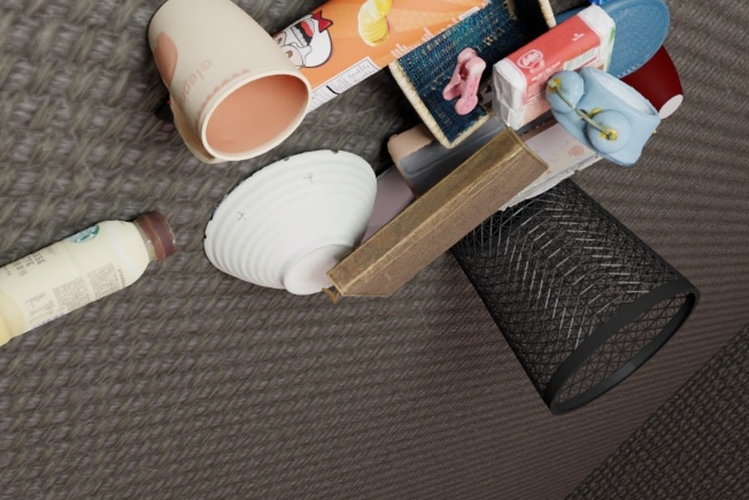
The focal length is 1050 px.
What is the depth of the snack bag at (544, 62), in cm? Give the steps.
Endpoints: (492, 104), (614, 27)
True size ≈ 12.7 cm
Size in the image = √((614 − 492)² + (104 − 27)²) = 144 px
Distance from the camera = focal length × true size / size in the image = 1050 × 12.7 / 144 = 92.6 cm
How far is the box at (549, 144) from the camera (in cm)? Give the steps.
Endpoints: (403, 179), (587, 148)
True size ≈ 18.6 cm
Size in the image = √((587 − 403)² + (179 − 148)²) = 187 px
Distance from the camera = focal length × true size / size in the image = 1050 × 18.6 / 187 = 104.4 cm
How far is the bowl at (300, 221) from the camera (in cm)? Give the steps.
Endpoints: (207, 224), (367, 224)
True size ≈ 15.1 cm
Size in the image = 367 − 207 = 160 px
Distance from the camera = focal length × true size / size in the image = 1050 × 15.1 / 160 = 99.1 cm
